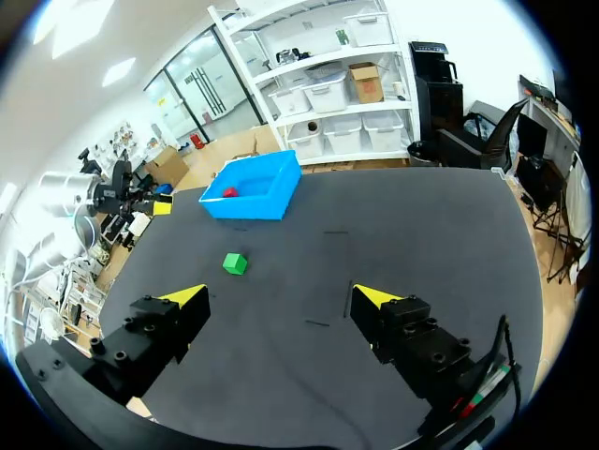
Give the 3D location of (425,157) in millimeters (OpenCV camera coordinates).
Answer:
(922, -412, 1056)

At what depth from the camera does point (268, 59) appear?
1.229 meters

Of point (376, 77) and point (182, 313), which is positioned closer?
point (182, 313)

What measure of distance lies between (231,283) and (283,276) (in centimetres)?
10.6

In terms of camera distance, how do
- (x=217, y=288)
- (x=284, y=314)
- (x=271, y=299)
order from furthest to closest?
(x=217, y=288), (x=271, y=299), (x=284, y=314)

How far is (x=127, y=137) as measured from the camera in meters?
3.286

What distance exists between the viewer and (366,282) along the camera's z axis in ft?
0.856

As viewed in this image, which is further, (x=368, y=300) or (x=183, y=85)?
(x=183, y=85)

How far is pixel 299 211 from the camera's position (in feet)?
1.366

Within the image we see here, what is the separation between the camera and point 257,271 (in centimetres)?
35.0

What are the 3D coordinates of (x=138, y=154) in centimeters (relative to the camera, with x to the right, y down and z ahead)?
(-358.4, -155.7, 356.7)

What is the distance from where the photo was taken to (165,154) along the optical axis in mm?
2990

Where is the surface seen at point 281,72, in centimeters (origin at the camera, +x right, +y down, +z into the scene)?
(-5.1, -103.5, 112.2)

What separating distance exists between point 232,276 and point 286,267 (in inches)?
4.45

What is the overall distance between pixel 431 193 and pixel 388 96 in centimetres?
122.7

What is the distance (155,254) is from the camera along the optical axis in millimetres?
526

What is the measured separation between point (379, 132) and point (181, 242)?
1.405 meters

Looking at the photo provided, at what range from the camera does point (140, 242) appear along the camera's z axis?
631 mm

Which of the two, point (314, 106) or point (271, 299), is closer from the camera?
point (271, 299)

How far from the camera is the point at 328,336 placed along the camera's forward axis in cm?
23.0

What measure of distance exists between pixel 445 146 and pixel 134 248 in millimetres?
1496

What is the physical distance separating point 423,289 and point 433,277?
0.025 metres

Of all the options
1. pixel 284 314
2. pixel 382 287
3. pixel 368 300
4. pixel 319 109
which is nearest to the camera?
pixel 368 300
